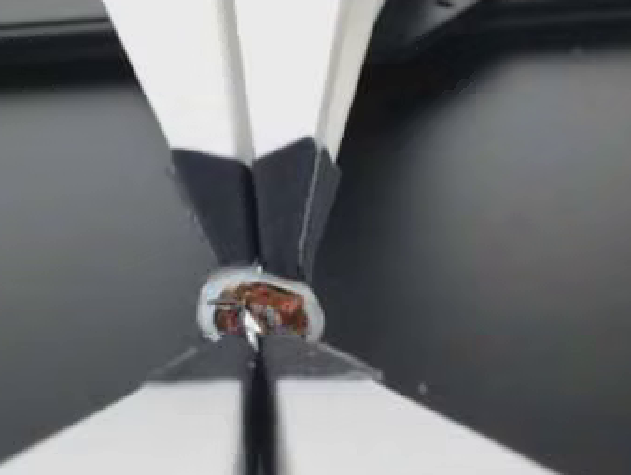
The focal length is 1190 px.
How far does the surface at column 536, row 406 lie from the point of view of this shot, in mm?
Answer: Depth: 416 millimetres.
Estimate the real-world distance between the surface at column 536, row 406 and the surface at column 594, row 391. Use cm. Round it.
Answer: Approximately 2 centimetres.
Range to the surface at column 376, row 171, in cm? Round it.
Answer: Looks like 53 centimetres.
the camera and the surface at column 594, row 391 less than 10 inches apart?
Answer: no
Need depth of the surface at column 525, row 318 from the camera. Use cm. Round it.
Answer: About 45 centimetres from the camera.
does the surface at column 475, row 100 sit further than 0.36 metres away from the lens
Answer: yes
